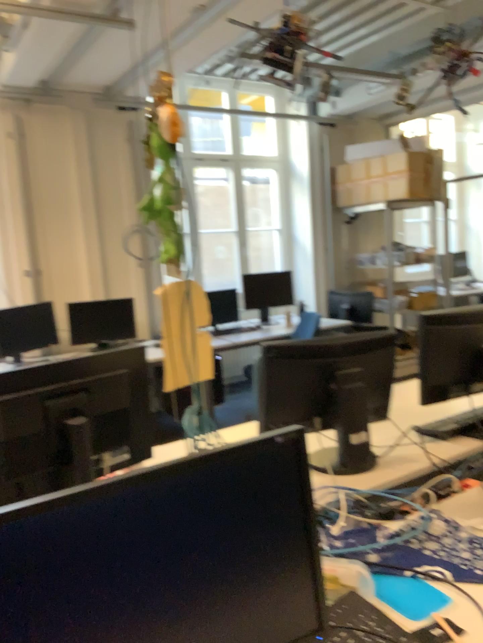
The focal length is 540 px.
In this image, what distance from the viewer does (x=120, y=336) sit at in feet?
15.1

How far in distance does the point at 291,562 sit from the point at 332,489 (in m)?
0.81

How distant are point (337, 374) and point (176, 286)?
0.69 meters

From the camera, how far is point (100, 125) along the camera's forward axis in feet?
15.7

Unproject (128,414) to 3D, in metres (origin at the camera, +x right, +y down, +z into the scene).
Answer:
(-0.34, 0.28, 1.59)

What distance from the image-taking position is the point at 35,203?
453 centimetres

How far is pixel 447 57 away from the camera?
6.76 feet

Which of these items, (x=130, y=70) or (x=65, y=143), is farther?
(x=65, y=143)

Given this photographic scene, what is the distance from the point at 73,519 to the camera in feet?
2.40

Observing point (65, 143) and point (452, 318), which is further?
point (65, 143)

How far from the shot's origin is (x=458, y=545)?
1320 millimetres

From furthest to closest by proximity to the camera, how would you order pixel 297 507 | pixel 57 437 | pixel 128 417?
pixel 128 417
pixel 57 437
pixel 297 507

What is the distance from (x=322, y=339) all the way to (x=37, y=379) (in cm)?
96

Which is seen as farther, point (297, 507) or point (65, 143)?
point (65, 143)

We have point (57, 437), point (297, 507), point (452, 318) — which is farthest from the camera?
point (452, 318)

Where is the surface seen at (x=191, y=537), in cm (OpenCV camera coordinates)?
(-8, 33, 82)

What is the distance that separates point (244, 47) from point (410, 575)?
130 inches

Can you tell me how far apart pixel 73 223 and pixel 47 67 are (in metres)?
1.31

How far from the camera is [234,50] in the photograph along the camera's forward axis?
3547 mm

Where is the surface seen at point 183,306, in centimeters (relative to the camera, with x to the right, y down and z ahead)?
(-16, -4, 148)

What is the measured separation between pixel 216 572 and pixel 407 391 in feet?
6.13

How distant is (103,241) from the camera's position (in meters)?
4.85

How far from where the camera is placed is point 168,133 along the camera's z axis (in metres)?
1.42
